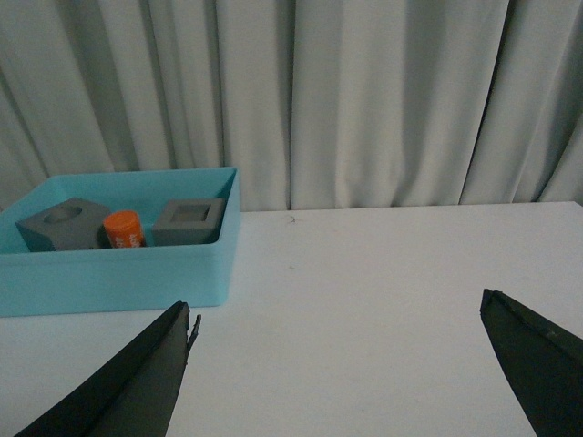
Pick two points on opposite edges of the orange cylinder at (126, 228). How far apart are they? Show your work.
True span ~ 4.6 cm
Edges: (107, 233), (141, 226)
Span in pixels = sqrt((141 - 107)**2 + (233 - 226)**2) = 35 px
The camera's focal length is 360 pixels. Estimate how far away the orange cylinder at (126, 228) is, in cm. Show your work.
Distance = focal length * true span / span in pixels = 360 * 4.6 / 35 = 47.3 cm
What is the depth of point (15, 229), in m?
0.515
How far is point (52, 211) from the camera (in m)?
0.536
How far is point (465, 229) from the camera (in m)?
0.633
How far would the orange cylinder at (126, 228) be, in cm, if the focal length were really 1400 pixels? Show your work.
Distance = focal length * true span / span in pixels = 1400 * 4.6 / 35 = 184.0 cm
